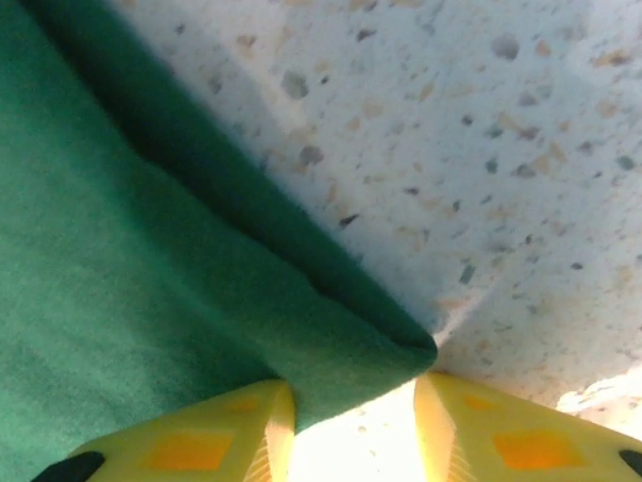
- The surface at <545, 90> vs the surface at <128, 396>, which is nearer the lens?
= surface at <545, 90>
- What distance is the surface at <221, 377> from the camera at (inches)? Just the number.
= 3.6
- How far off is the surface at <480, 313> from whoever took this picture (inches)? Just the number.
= 3.0
